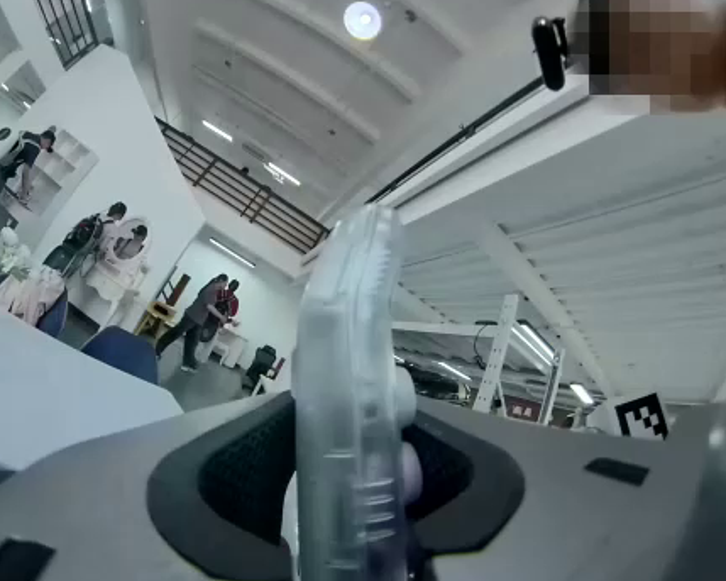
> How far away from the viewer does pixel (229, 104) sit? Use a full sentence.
The depth of pixel (229, 104) is 5.59 metres.
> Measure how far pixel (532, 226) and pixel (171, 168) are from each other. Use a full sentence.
The real-world distance between pixel (532, 226) and pixel (171, 168) is approximately 4.14 metres.
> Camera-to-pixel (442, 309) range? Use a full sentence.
In this image, the depth of pixel (442, 309) is roughly 3.94 metres.
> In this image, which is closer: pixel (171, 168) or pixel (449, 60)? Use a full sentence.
Checking pixel (171, 168) against pixel (449, 60), the one with less depth is pixel (171, 168).
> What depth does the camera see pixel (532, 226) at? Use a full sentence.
Pixel (532, 226) has a depth from the camera of 1.70 metres.
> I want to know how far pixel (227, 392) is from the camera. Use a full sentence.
The depth of pixel (227, 392) is 3.48 metres.
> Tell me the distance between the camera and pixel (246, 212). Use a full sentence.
From the lens, pixel (246, 212) is about 4.76 metres away.
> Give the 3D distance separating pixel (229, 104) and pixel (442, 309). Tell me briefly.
Straight-line distance, pixel (229, 104) to pixel (442, 309): 7.65 metres.
